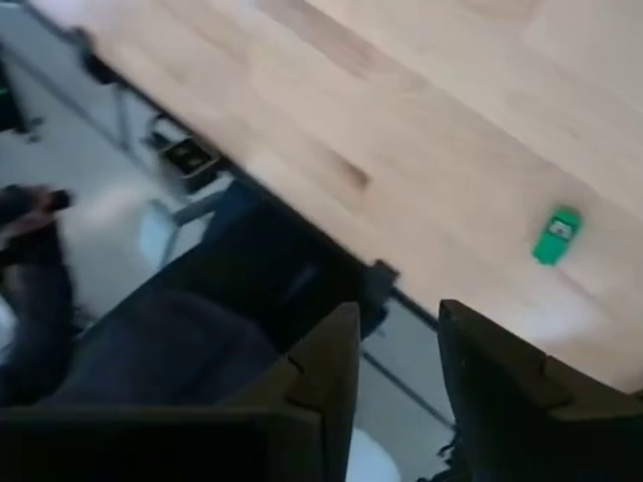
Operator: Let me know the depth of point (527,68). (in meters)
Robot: 0.222 meters
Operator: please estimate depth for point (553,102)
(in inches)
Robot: 8.8 inches
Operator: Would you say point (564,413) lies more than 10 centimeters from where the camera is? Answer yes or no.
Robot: no
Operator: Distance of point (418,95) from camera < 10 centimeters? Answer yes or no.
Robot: no
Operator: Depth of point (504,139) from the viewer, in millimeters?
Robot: 252 millimeters
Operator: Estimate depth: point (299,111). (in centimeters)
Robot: 35.0 centimeters
